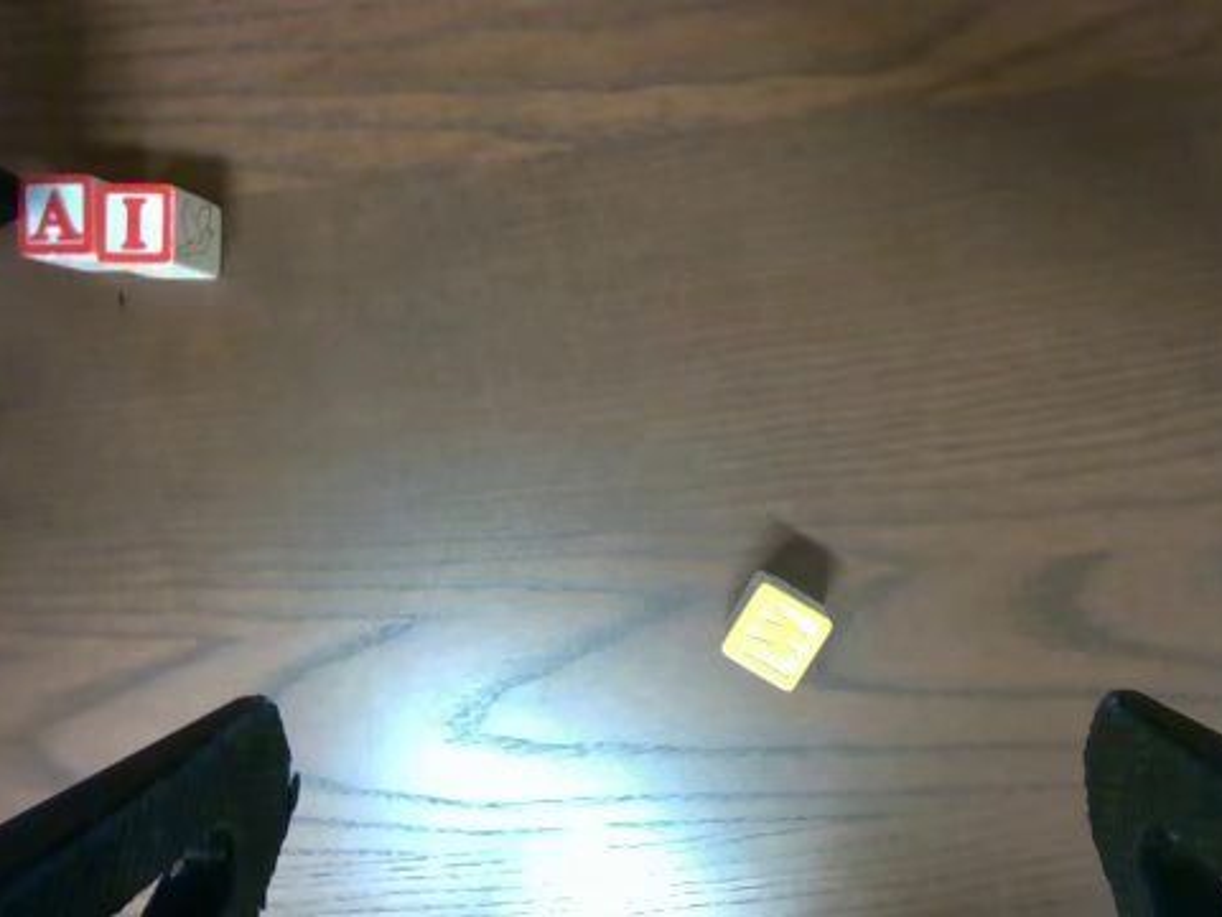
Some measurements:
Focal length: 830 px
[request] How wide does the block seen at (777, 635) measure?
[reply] 3 cm
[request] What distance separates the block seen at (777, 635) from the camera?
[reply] 30 cm
